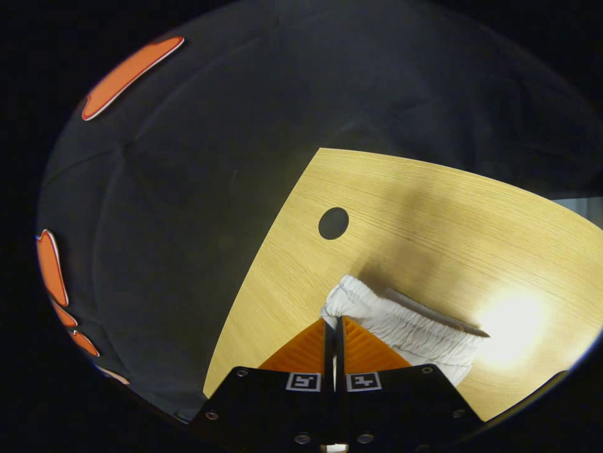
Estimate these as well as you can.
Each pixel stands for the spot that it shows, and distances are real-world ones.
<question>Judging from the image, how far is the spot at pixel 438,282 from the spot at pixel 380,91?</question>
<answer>It comes to 0.512m.</answer>
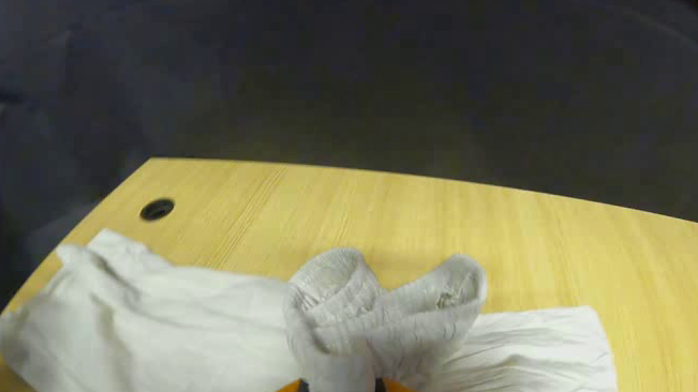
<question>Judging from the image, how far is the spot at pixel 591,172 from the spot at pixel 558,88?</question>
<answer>It comes to 0.175m.</answer>
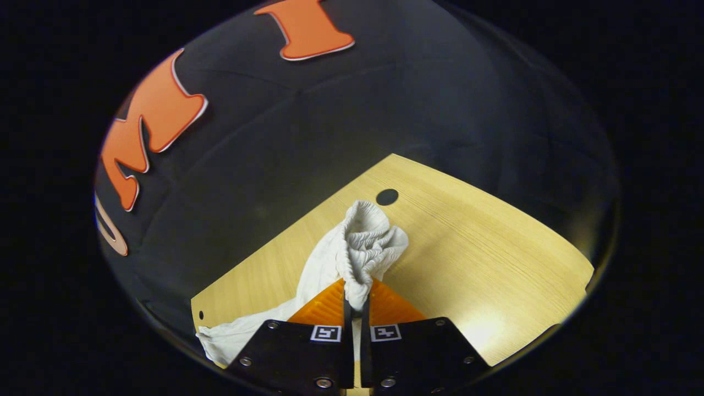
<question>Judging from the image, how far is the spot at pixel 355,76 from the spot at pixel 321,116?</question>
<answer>It comes to 0.154m.</answer>
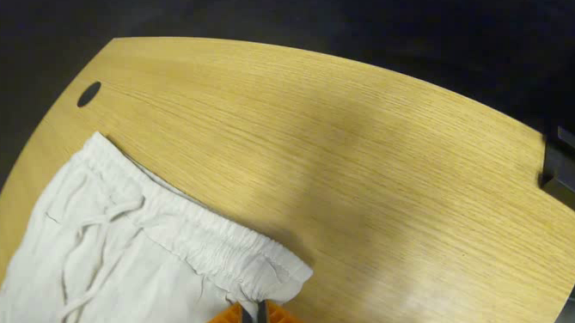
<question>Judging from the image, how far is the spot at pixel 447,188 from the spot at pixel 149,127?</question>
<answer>It comes to 0.267m.</answer>
